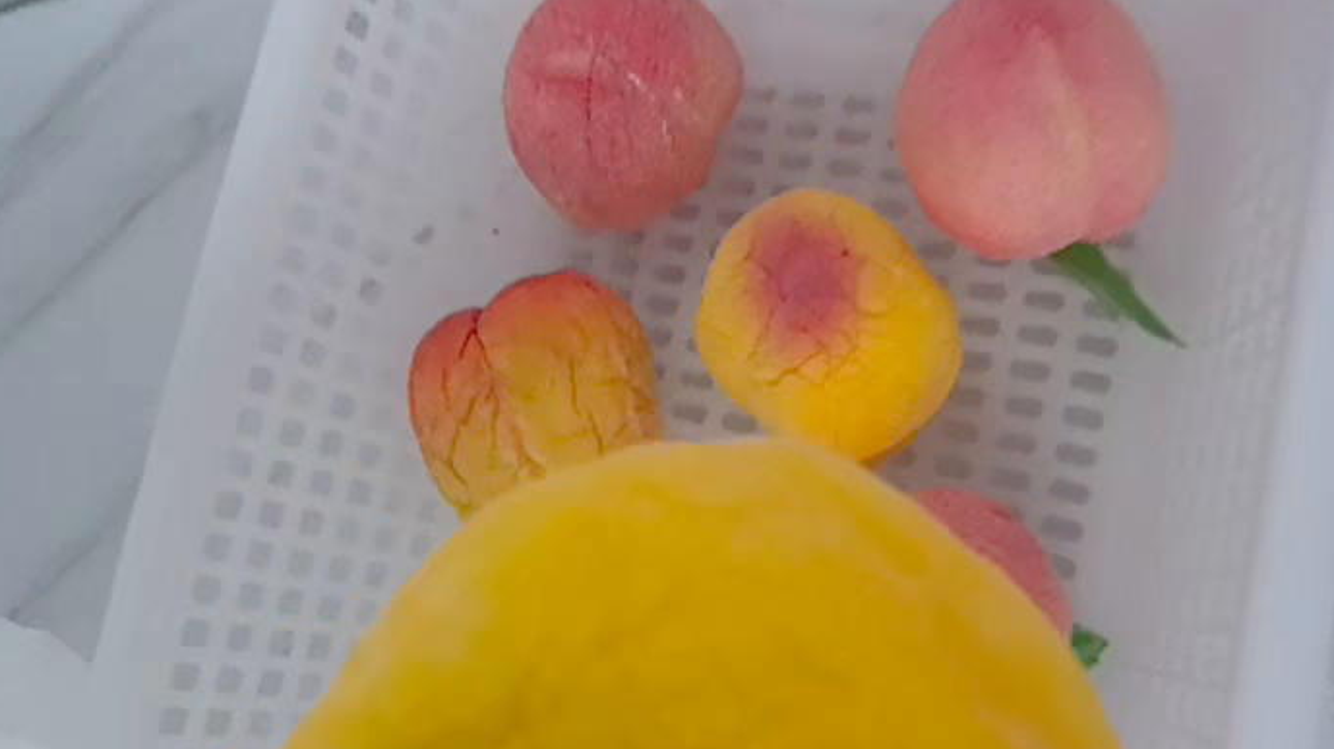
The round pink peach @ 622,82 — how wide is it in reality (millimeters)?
about 68 mm

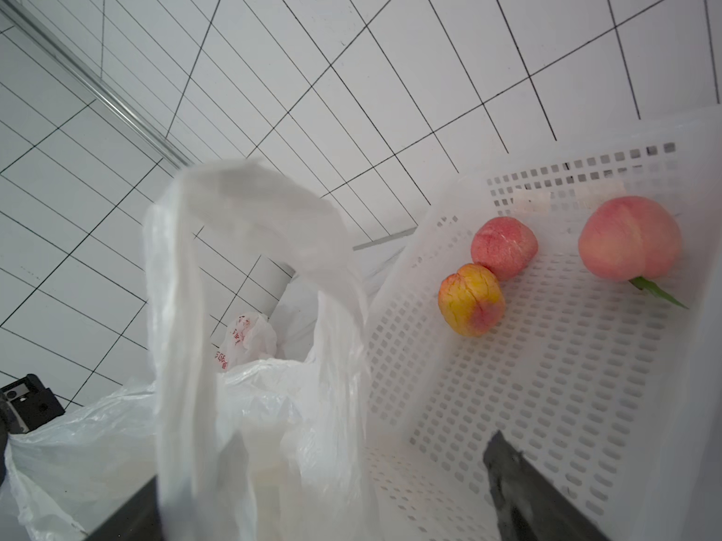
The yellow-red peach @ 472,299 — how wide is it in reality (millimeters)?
about 66 mm

